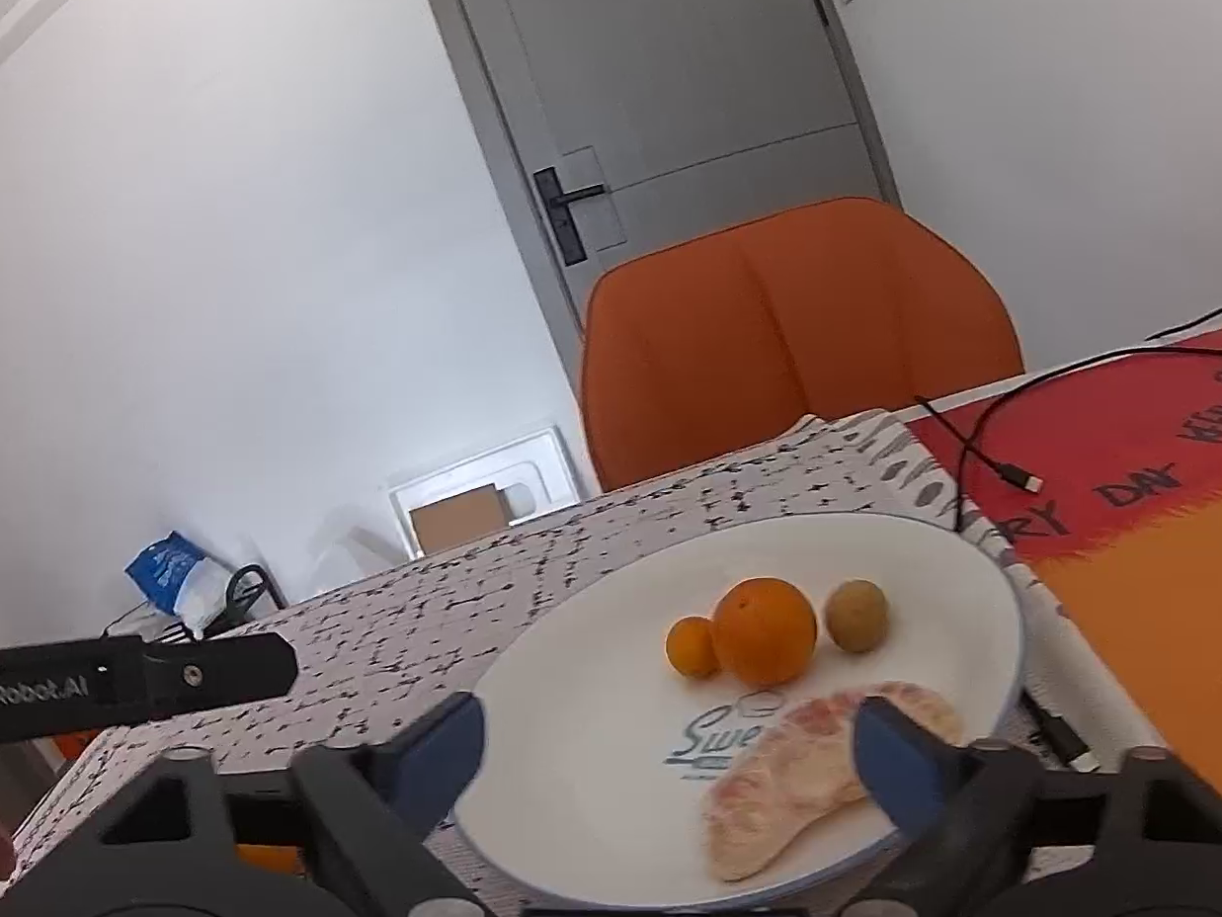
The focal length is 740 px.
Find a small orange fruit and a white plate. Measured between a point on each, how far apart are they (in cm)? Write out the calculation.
Small orange fruit: pixel (762, 627), depth ≈ 26.2 cm
White plate: pixel (586, 797), depth ≈ 25.5 cm
Difference in the image plane ≈ 8.9 cm
Depth difference = 26.2 − 25.5 = 0.7 cm
Total distance = √(difference in the image plane² + depth difference²) = √(8.9² + 0.7²) = 8.9 cm
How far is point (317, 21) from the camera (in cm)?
133.5
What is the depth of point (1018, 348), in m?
0.714
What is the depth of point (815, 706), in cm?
22.8
